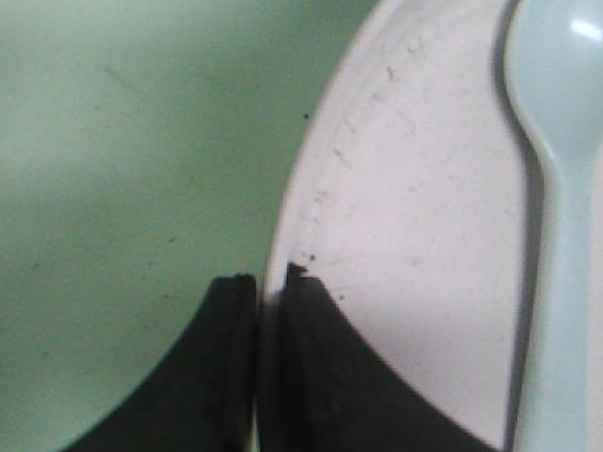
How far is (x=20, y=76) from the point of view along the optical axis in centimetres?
19.1

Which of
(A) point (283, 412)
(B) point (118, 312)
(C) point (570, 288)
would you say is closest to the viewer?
(A) point (283, 412)

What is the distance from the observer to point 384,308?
0.492 feet

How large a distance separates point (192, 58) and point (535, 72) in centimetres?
11.1

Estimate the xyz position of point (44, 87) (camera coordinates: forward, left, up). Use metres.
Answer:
(0.195, 0.075, 0.040)

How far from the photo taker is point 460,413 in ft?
0.535

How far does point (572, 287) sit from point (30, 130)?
0.493ft

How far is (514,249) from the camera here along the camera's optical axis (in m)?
0.170

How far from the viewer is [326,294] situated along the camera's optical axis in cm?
11.5

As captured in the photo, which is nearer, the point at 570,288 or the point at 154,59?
the point at 570,288

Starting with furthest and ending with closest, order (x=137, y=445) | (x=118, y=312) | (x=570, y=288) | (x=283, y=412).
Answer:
(x=118, y=312) > (x=570, y=288) > (x=283, y=412) > (x=137, y=445)

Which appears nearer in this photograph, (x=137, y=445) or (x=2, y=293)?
(x=137, y=445)

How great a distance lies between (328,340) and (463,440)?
28mm

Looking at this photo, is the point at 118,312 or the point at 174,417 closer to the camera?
the point at 174,417

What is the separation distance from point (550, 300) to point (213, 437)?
0.122 meters

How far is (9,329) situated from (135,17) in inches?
4.03

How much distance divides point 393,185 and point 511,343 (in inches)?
2.04

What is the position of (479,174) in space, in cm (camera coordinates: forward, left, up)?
(16.4, -4.2, 1.2)

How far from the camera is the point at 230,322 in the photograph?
0.101 m

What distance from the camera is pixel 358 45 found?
0.126 m

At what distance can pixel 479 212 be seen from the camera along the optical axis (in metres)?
0.164

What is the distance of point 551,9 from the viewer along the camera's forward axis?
165mm

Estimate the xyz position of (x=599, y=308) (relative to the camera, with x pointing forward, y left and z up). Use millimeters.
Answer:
(184, -76, -21)
